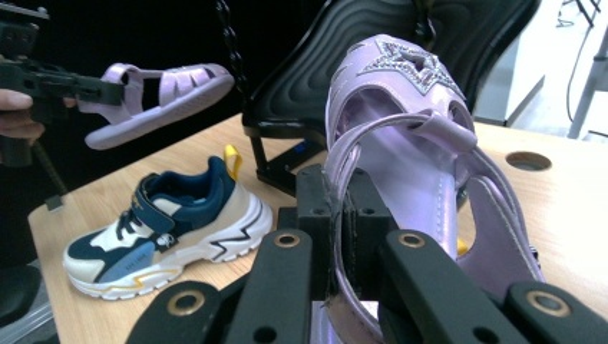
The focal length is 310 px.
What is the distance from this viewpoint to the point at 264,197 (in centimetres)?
43.4

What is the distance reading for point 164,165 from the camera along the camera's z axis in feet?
1.85

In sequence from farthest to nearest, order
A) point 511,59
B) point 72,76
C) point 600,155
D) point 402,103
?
point 511,59 → point 600,155 → point 72,76 → point 402,103

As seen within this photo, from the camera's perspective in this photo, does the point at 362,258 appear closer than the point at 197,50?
Yes

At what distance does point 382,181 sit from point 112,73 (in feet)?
1.04

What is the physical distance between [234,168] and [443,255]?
0.917 feet

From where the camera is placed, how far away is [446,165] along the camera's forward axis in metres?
0.13

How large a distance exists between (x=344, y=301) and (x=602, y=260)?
1.056 ft

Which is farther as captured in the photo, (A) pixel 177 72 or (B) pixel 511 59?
(B) pixel 511 59

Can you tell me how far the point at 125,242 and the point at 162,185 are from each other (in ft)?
0.22

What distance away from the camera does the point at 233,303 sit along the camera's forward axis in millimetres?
63

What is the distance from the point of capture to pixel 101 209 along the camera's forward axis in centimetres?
47.4

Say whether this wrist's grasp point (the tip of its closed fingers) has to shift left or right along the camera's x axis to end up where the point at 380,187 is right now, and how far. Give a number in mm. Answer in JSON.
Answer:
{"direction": "right", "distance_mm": 23}

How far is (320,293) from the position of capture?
0.08 m

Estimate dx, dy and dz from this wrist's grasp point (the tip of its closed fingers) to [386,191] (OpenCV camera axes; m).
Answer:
(0.025, 0.001, 0.013)

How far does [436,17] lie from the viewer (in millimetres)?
356

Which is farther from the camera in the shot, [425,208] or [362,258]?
[425,208]

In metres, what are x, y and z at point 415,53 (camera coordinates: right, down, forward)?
(0.046, -0.049, 0.128)

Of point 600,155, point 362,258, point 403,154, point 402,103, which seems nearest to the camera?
point 362,258

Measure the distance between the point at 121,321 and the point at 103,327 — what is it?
0.02 m

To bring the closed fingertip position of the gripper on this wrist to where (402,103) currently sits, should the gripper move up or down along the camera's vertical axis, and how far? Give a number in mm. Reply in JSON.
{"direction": "up", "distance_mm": 29}

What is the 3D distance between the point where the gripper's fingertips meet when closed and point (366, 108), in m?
0.04

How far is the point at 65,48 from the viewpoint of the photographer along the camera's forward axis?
85.0cm

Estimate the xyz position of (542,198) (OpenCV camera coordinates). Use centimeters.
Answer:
(26.8, 3.1, 34.6)

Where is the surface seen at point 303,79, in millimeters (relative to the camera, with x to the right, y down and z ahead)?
(0, -123, 416)

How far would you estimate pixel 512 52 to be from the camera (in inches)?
55.87

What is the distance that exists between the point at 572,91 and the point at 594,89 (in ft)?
1.94
